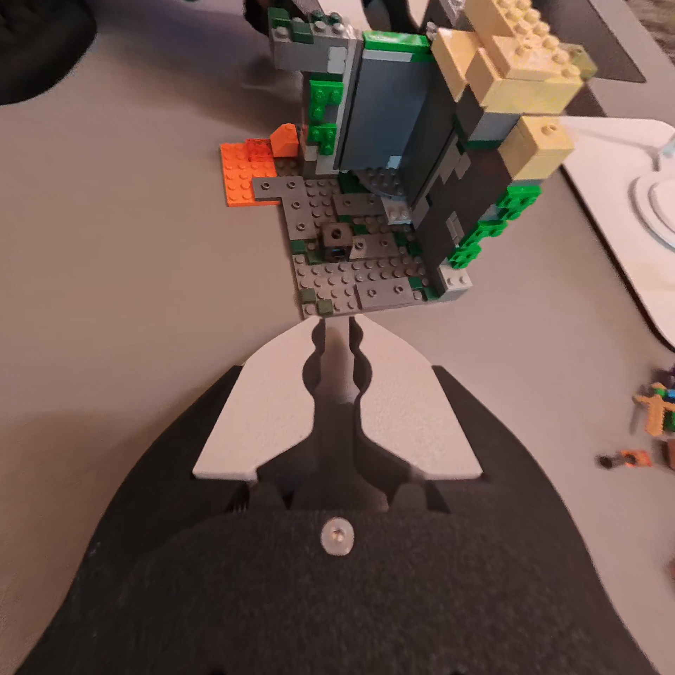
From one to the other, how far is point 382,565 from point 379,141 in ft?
0.644

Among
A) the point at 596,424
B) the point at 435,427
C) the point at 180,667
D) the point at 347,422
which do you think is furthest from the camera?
the point at 596,424

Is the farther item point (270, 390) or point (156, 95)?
point (156, 95)

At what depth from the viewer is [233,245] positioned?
16.5cm

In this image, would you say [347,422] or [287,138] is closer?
[347,422]

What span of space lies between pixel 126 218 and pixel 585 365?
28.7 cm

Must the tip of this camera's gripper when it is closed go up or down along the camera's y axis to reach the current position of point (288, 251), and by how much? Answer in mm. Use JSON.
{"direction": "up", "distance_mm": 43}

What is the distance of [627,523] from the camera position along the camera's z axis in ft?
0.485

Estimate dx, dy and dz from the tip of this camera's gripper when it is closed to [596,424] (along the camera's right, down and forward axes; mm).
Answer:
(150, 59, 20)

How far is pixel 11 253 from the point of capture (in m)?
0.143

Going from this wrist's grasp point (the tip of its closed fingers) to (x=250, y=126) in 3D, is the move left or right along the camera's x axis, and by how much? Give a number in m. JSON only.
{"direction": "left", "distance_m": 0.061}

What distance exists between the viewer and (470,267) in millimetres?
188

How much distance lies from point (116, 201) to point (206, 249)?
0.058 metres

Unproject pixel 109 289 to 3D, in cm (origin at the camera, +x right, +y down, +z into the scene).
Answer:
(-11.7, -2.5, 14.6)

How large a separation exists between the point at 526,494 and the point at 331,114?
0.593 ft

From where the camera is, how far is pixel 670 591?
0.460 feet

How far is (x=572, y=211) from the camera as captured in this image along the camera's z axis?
0.728 ft

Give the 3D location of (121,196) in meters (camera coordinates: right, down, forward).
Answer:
(-0.125, -0.081, 0.163)

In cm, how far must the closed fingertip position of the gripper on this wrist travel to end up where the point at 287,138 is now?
12.6

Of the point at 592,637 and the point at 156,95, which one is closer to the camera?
the point at 592,637

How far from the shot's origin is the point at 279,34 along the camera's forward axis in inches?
4.67

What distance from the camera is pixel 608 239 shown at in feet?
0.694

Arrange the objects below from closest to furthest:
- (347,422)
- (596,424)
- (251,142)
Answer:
(347,422), (596,424), (251,142)

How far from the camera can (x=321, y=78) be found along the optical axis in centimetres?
13.4

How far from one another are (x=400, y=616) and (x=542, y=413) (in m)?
0.161

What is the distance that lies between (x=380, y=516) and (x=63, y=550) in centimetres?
13.7

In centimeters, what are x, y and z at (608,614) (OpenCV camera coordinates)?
(4.2, 4.3, 4.4)
